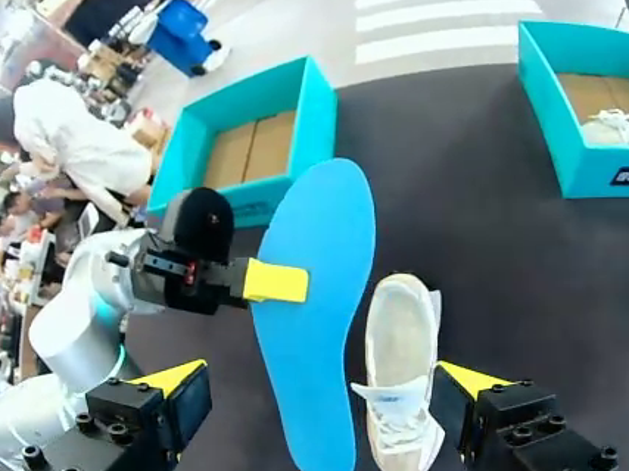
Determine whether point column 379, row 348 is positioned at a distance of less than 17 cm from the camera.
no

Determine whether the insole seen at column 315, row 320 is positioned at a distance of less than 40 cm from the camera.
yes

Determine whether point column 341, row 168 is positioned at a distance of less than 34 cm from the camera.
yes

